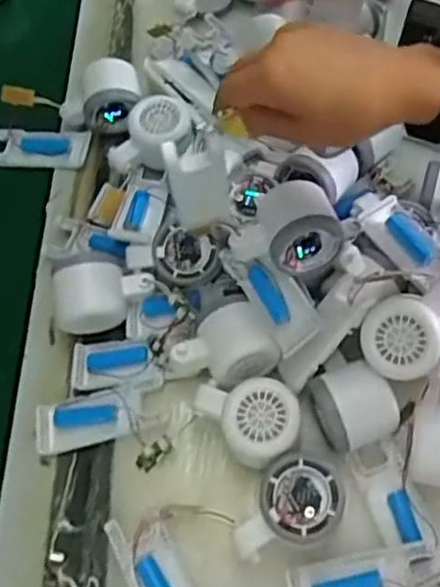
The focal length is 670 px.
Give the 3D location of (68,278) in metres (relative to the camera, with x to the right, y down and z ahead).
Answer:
(-0.122, -0.013, 0.553)

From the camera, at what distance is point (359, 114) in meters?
0.37

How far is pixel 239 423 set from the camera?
1.600 ft

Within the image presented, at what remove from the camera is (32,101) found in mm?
649

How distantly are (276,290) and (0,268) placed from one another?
16.98 inches

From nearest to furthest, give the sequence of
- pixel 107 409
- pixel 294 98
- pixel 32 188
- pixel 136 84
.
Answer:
pixel 294 98 < pixel 107 409 < pixel 136 84 < pixel 32 188

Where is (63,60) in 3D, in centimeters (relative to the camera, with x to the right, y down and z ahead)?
(-18.1, -26.9, 76.4)

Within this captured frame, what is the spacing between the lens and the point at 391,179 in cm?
62.0

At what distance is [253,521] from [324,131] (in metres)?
0.27

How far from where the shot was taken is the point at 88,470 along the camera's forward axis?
1.773 ft

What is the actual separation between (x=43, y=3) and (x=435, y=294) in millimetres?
579

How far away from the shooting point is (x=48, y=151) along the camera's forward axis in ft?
2.17

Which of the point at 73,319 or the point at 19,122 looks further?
the point at 19,122

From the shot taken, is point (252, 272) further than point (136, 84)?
No

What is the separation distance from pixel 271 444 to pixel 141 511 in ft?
0.37

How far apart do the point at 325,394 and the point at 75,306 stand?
211 millimetres

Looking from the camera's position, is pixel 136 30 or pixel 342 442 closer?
pixel 342 442

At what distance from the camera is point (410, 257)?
0.53 m

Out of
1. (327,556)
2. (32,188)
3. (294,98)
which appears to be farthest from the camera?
(32,188)

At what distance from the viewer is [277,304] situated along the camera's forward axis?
515mm

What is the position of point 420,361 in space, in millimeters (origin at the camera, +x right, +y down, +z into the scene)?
(142, 48, 468)

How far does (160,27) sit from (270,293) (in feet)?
1.09

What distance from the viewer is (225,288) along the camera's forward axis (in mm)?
569
